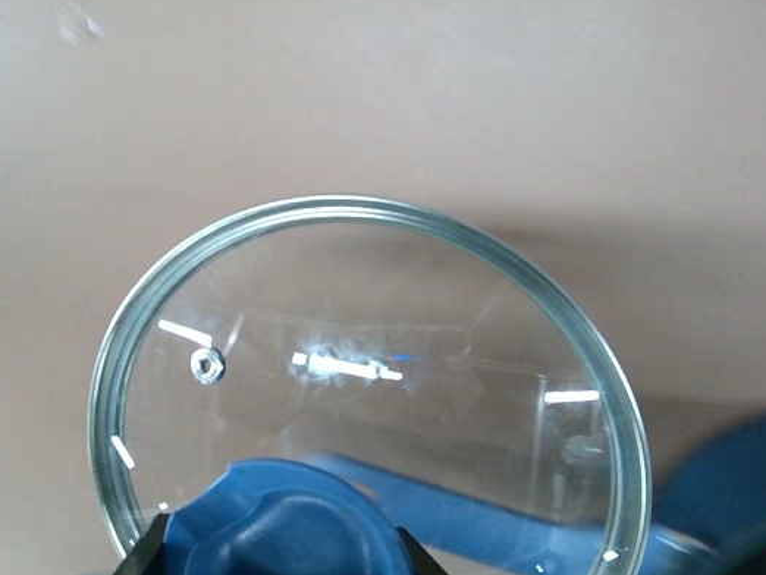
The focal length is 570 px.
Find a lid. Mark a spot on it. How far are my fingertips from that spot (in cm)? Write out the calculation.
Where the fingertips would meet: pixel (284, 541), depth ≈ 16.4 cm
Lid: pixel (366, 341), depth ≈ 33.0 cm
Ahead = object depth - fingertip depth = 33.0 - 16.4 = 16.6 cm
Right of the fingertips ≈ 3.7 cm
Down from the fingertips ≈ -5.4 cm
Total distance = √(ahead² + right² + down²) = √(16.6² + 3.7² + (-5.4)²) = 17.8 cm
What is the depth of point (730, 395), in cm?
28.7
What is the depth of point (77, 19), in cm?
32.4
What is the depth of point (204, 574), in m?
0.14
